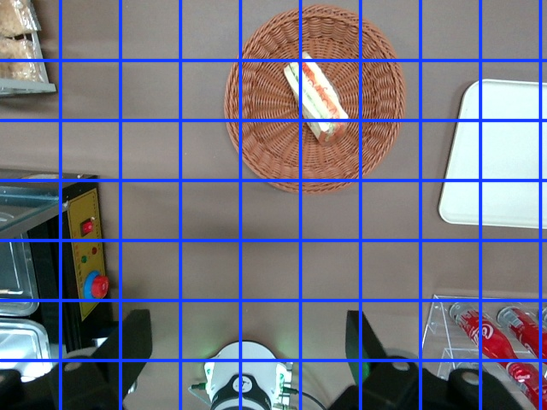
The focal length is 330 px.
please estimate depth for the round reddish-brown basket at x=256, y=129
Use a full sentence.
Looking through the camera, the round reddish-brown basket at x=256, y=129 is about 0.589 meters away.
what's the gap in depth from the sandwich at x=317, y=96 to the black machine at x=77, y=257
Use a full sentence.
The front-to-back separation from the sandwich at x=317, y=96 back to the black machine at x=77, y=257 is 0.106 meters.
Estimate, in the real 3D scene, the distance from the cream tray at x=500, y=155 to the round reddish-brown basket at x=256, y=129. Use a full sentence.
The distance from the cream tray at x=500, y=155 to the round reddish-brown basket at x=256, y=129 is 0.456 meters.
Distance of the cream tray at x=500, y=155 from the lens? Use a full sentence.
The camera depth at the cream tray at x=500, y=155 is 0.615 meters.
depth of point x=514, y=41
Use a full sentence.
Measured from the camera, point x=514, y=41 is 0.556 meters away.
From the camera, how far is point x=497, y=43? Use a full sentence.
The depth of point x=497, y=43 is 0.557 meters.
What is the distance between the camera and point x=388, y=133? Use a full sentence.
In this image, the depth of point x=388, y=133 is roughly 0.554 meters.
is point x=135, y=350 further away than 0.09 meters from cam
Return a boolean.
true
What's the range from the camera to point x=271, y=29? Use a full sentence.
The range from the camera to point x=271, y=29 is 0.502 meters.
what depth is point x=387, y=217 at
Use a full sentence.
The distance between the lens and point x=387, y=217 is 0.656 meters.
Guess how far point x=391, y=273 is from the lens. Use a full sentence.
The range from the camera to point x=391, y=273 is 0.696 meters.
